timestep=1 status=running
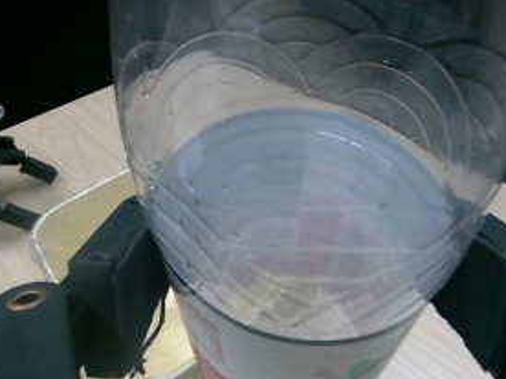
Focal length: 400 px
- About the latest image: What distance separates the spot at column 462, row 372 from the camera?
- Looks like 33 cm.
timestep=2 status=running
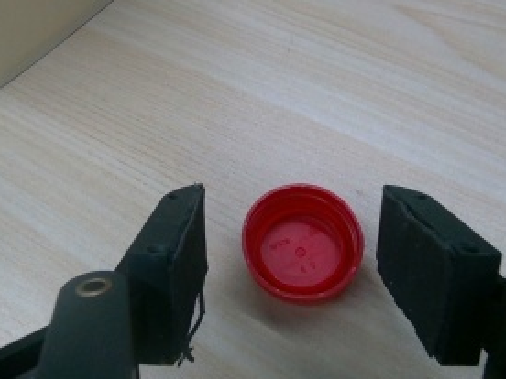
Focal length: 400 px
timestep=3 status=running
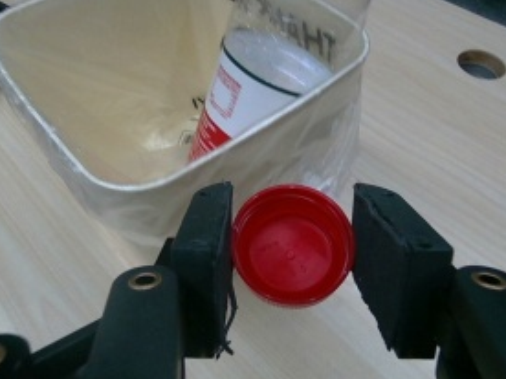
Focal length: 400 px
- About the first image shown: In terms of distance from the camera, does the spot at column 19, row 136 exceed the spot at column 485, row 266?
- yep
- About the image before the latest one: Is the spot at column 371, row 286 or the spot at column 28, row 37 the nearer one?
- The nearer one is the spot at column 371, row 286.
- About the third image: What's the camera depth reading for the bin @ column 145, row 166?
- 33 cm or so.
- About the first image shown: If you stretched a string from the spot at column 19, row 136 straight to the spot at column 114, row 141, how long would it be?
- approx 15 cm
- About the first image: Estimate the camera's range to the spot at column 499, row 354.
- Approximately 7 cm.
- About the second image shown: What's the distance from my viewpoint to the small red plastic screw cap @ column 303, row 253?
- I'd say 11 cm.
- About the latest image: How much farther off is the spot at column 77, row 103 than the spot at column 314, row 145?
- Depth difference is 6 cm.
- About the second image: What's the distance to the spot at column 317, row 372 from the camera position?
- I'd say 10 cm.
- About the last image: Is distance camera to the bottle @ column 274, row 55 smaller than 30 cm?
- yep
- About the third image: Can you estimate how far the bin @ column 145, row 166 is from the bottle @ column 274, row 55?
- Somewhere around 18 cm.
